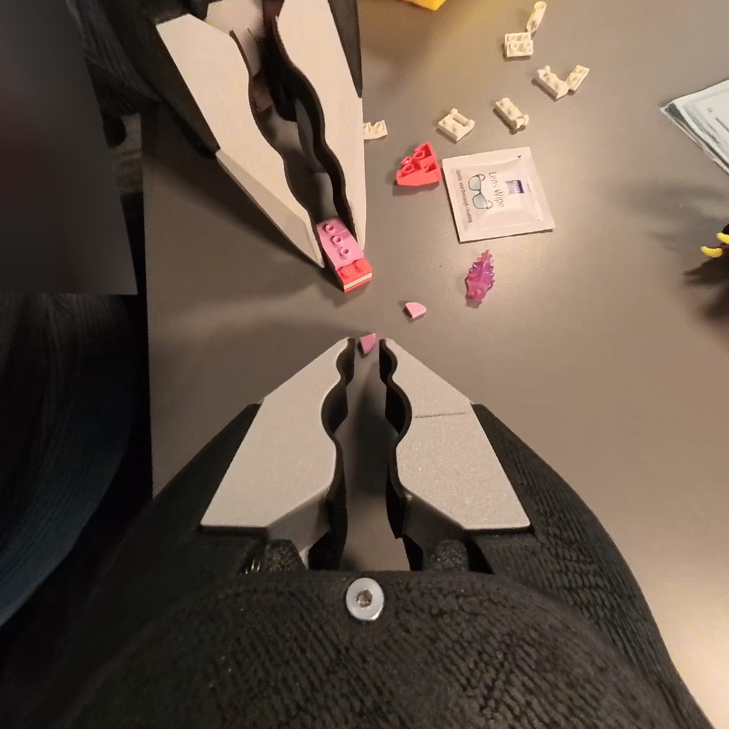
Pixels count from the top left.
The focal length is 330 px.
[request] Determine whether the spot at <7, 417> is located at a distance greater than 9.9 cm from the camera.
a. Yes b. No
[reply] a
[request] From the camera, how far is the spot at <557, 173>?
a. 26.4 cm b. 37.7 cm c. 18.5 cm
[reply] c
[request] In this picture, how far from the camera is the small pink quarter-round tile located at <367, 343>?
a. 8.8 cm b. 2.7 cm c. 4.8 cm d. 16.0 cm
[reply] d
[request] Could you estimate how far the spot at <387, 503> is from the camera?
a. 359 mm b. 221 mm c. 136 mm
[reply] c
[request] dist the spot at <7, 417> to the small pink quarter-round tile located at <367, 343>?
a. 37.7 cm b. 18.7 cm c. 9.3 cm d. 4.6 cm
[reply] b
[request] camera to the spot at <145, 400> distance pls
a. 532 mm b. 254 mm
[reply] b
